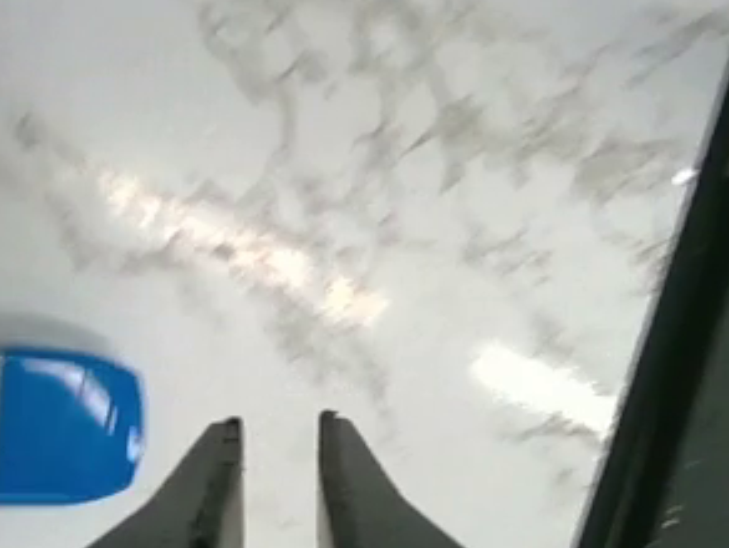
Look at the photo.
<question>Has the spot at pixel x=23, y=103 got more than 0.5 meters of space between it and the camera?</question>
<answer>Nope.</answer>
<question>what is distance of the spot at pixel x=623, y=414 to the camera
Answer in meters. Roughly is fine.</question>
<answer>0.40 meters.</answer>
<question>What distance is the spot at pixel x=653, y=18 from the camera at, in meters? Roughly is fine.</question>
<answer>0.40 meters.</answer>
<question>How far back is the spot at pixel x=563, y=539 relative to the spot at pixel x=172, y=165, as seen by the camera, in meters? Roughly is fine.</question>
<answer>0.09 meters.</answer>
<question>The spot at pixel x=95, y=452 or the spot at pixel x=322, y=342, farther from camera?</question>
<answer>The spot at pixel x=322, y=342.</answer>
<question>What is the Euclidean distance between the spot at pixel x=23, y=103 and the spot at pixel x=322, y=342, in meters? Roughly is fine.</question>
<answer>0.12 meters.</answer>
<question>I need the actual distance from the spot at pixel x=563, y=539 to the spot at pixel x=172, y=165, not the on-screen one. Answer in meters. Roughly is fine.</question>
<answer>0.21 meters.</answer>
